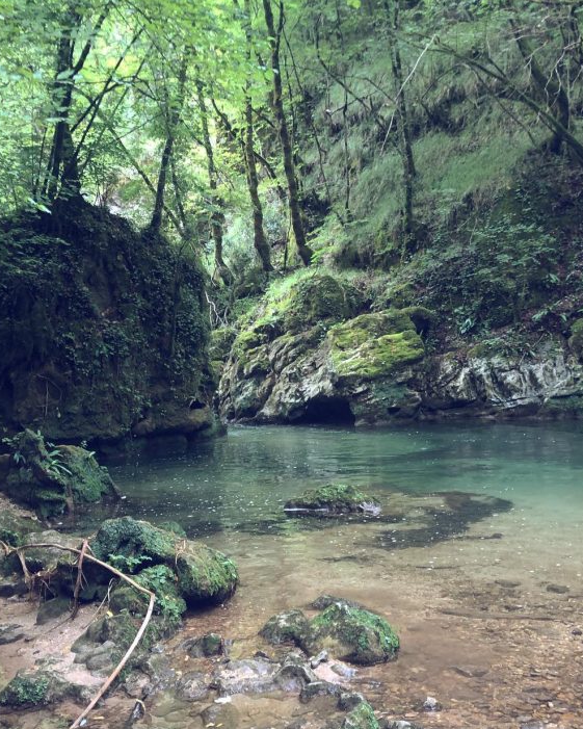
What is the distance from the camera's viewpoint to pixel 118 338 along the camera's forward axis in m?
14.9

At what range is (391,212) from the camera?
22397mm

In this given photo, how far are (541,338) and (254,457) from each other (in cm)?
864

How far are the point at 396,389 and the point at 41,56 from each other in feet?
39.9

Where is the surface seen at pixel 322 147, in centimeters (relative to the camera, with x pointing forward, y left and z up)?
(2694, -132, 942)

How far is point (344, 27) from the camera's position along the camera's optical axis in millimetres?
23513

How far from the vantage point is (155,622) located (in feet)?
15.9

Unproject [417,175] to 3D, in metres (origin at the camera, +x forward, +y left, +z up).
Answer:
(22.51, -4.50, 6.82)

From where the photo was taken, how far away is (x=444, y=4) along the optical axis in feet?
55.1

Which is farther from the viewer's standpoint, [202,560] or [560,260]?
[560,260]

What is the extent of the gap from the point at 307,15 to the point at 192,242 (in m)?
11.0

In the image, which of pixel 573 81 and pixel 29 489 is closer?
pixel 29 489

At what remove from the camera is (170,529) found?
22.7 feet

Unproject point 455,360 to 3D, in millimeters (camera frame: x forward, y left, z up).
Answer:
(17871, -4665, 120)

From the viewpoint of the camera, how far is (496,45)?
19.6m

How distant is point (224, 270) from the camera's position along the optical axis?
29.0 metres

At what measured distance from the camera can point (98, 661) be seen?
425cm

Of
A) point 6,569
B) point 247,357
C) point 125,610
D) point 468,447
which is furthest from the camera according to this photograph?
point 247,357

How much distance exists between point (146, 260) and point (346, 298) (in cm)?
765

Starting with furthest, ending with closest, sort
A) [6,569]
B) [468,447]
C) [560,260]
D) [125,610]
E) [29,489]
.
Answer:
[560,260] > [468,447] > [29,489] > [6,569] > [125,610]

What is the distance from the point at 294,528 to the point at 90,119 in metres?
11.1

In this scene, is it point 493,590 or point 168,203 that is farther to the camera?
point 168,203

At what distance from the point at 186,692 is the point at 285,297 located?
19.5 meters
